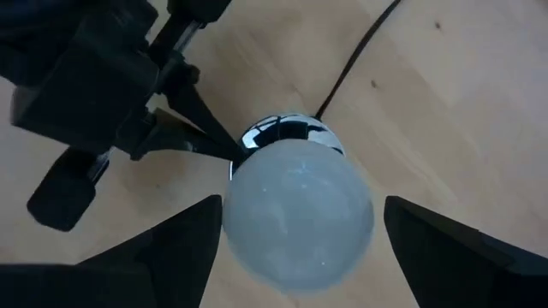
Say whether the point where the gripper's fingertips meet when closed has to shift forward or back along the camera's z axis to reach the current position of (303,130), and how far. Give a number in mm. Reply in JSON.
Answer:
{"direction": "forward", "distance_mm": 132}

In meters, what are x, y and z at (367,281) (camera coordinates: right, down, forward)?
(0.084, 0.116, 0.255)

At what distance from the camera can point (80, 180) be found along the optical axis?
0.162m

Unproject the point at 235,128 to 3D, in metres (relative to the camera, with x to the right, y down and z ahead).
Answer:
(-0.038, -0.024, 0.251)

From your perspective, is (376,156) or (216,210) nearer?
(216,210)

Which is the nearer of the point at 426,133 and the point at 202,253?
the point at 202,253

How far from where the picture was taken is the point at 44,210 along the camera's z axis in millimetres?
158

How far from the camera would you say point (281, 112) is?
9.80 inches

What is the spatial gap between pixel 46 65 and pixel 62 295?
112 mm

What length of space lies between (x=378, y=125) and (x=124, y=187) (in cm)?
23.8

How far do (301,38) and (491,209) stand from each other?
23.1 cm

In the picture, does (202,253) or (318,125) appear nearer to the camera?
(202,253)

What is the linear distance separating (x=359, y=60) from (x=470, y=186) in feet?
0.498

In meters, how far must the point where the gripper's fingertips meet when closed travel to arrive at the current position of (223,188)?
0.154

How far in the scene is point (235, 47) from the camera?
245 millimetres

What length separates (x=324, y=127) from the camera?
0.242 metres

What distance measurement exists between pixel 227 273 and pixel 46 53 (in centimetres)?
21.6

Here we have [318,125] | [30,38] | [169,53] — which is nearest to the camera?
[30,38]

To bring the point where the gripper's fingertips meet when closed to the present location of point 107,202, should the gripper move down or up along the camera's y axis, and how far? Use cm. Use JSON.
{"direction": "down", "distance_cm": 2.5}

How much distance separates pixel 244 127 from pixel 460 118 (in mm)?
193

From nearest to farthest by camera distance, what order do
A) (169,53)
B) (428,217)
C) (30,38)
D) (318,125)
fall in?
(428,217)
(30,38)
(169,53)
(318,125)

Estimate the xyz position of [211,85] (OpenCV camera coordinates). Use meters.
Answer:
(-0.058, -0.063, 0.248)

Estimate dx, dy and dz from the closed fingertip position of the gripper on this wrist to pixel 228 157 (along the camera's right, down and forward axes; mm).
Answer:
(-49, -17, 111)

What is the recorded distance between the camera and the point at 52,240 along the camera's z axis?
0.258 metres

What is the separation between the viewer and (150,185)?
0.252 meters

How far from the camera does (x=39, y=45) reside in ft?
0.362

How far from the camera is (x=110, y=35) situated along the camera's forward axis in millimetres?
109
